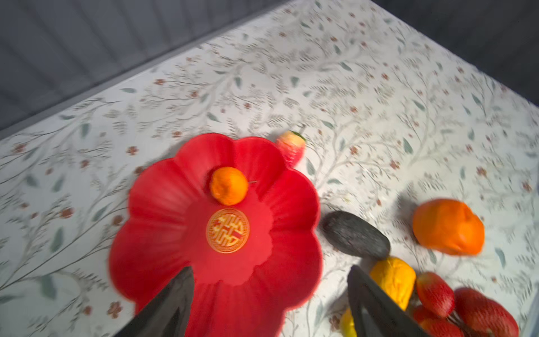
Input: After a 90-degree counterclockwise rotation of the image, is the smaller orange near (229, 184) positioned above or below the avocado?
Output: Below
Input: Moving the smaller orange near (229, 184) only sideways to close the gap with the avocado, does it go right or left?
Output: Right
Input: After turning the picture upside down, would the smaller orange near (229, 184) end up nearer the bottom edge than the avocado?
Output: Yes
